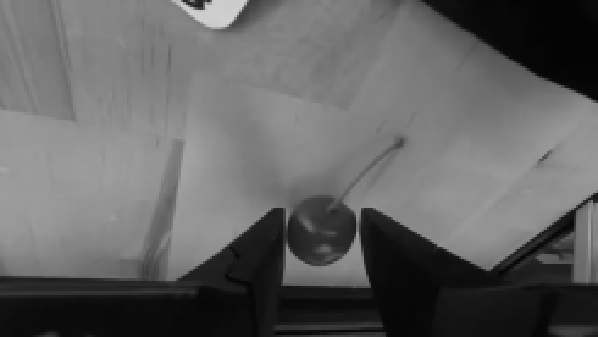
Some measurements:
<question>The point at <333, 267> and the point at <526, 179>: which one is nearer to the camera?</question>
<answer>The closer one is the point at <526, 179>.</answer>
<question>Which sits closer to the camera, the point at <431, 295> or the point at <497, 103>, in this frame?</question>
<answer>The point at <431, 295> is nearer the lens.</answer>
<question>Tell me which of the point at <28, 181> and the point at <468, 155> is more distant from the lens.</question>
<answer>The point at <468, 155>, by depth.</answer>
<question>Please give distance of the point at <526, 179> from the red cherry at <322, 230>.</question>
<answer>Around 3.7 inches, point to point.</answer>
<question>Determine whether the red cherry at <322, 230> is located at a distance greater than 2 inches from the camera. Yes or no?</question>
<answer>Yes.</answer>
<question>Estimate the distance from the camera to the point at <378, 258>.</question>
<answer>It's 3.5 inches away.</answer>
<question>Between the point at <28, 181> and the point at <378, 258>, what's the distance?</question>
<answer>It comes to 4.2 inches.</answer>
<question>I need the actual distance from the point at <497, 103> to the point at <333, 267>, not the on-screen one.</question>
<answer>4.0 inches</answer>
